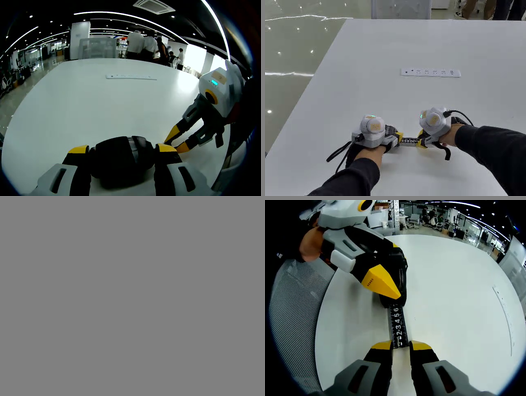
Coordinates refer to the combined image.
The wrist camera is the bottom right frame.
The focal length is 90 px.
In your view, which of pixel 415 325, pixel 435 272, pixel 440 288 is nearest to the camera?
pixel 415 325

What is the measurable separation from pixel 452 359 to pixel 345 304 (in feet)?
0.78

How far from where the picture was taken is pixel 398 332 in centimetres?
11.8

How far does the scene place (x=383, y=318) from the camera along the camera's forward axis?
0.15 meters

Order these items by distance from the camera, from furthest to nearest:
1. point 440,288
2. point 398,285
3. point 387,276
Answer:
point 440,288 > point 398,285 > point 387,276

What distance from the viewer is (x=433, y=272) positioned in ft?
0.67

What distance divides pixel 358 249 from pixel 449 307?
17.9cm

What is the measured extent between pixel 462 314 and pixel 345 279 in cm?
30.6

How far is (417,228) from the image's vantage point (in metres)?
3.12

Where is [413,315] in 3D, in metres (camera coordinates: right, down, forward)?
(0.025, 0.027, 0.147)

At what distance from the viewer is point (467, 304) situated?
15.2cm

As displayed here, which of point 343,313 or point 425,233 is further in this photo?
point 425,233

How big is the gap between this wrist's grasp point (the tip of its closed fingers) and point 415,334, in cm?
2.4

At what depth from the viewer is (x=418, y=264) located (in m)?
0.23

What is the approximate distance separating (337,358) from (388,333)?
116 mm

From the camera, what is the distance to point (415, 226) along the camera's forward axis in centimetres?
304.9

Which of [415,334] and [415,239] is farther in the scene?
[415,239]

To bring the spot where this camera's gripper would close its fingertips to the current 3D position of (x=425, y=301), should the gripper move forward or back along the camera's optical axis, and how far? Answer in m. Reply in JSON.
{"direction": "forward", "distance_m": 0.036}

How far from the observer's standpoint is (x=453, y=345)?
0.11 metres

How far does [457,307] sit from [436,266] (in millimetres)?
134

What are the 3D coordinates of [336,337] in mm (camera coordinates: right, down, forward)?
(-123, 74, 126)

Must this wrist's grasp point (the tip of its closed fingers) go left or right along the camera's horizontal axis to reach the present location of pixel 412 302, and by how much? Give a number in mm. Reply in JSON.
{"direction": "right", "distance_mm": 21}

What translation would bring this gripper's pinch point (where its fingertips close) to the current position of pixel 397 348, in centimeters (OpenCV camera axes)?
(-0.6, 1.2, -0.7)

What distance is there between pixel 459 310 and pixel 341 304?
0.26 metres

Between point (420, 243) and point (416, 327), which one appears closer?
point (416, 327)

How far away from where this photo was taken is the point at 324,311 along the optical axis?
15.8 centimetres

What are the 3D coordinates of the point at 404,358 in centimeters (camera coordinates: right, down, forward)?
(0.9, 8.8, 11.0)
